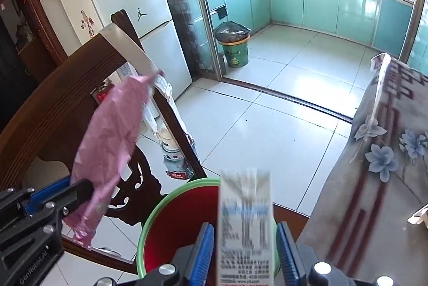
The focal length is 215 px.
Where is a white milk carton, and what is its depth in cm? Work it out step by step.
Location: (247, 269)
Edges: (216, 249), (276, 249)
Size in pixels = 276 - 216 = 60 px
Physical size ≈ 2.7 cm
Depth = focal length * physical size / size in pixels = 215 * 2.7 / 60 = 9.7 cm
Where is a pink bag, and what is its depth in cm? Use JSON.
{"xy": [111, 137], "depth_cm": 14.5}
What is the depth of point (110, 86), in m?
1.29
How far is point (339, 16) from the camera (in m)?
1.70
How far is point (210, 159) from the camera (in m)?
1.24
